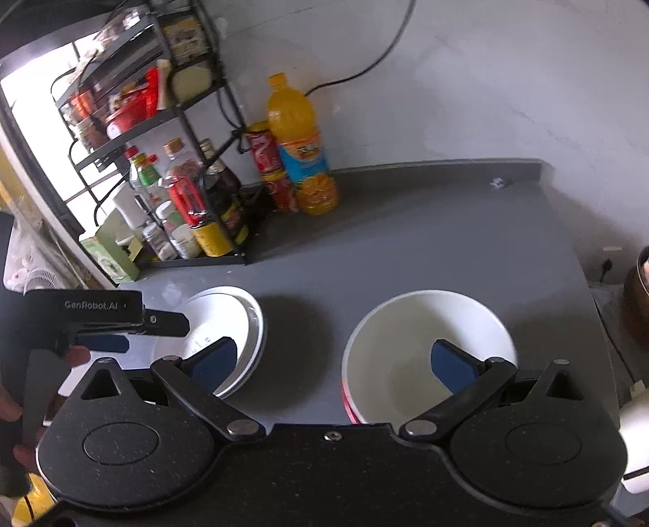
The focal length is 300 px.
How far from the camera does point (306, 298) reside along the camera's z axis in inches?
19.12

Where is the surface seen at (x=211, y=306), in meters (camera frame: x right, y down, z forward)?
(-0.209, 0.064, 0.483)

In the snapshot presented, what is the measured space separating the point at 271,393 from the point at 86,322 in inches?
11.90

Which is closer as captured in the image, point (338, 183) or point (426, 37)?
point (426, 37)

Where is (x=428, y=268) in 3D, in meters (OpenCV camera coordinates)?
(0.148, -0.001, 0.461)

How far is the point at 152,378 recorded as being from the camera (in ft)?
0.250

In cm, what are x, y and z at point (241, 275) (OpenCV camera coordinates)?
(-17.9, 1.3, 56.1)

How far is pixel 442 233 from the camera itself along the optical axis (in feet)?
1.648

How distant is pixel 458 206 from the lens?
534 mm

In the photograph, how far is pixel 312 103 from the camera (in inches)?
20.49

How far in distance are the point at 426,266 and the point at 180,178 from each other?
1.464 ft

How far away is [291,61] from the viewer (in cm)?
45.6

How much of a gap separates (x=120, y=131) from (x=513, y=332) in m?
0.752

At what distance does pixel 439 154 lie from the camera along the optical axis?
1.823 feet

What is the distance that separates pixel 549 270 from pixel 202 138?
2.431 ft

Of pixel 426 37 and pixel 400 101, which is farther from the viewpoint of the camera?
pixel 400 101

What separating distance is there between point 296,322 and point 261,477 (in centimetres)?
42.3

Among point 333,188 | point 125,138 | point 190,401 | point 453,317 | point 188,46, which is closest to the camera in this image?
point 190,401

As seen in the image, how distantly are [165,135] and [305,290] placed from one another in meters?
0.522

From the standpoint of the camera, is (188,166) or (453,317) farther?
(188,166)

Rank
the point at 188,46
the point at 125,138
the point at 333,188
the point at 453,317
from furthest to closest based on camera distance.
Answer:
the point at 333,188 → the point at 125,138 → the point at 188,46 → the point at 453,317

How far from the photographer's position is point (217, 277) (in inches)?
22.78

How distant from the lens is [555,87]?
371 millimetres
